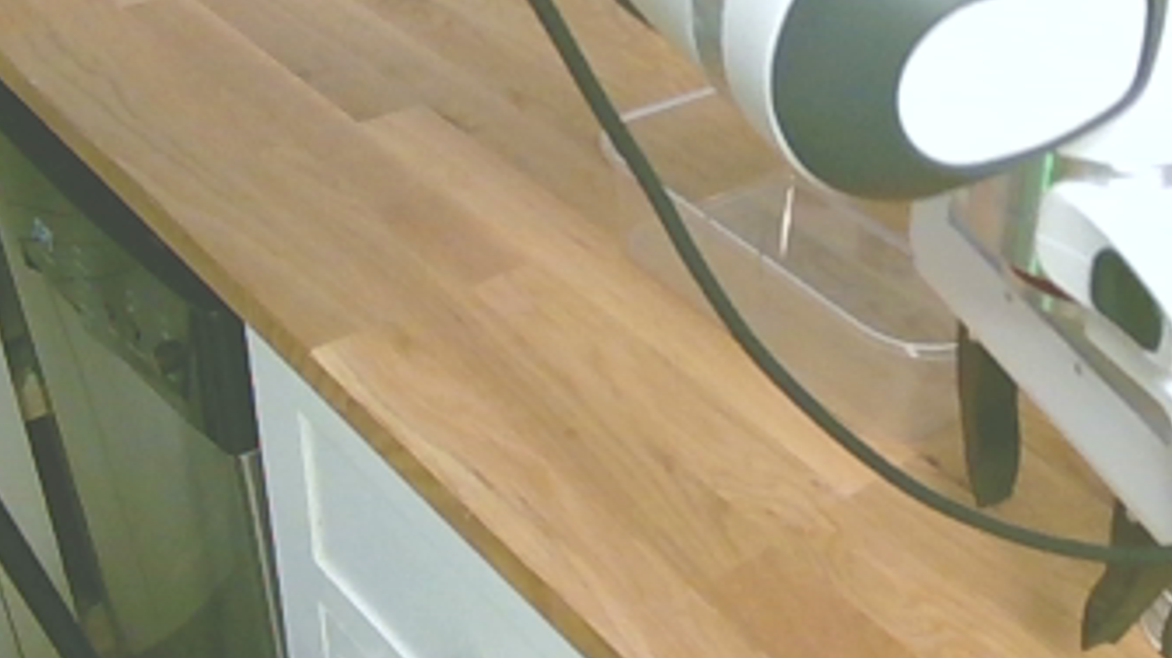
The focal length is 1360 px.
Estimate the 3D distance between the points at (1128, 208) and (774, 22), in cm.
13.4
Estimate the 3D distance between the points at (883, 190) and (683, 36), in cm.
8.2
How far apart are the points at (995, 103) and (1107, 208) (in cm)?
8.7
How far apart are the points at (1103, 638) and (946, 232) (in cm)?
16.7
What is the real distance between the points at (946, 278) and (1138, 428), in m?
0.127
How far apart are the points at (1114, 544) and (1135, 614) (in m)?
0.040
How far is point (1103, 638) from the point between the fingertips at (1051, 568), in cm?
5.3
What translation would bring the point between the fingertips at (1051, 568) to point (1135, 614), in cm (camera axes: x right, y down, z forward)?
1.8, 0.9, -5.5
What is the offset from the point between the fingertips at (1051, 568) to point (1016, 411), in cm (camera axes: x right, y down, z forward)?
-1.6, -6.6, -0.4
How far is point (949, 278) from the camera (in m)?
0.545
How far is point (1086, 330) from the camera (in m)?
0.462
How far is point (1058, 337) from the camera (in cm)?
47.6
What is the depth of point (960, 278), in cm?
53.6
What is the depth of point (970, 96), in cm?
33.2
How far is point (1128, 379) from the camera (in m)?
0.445
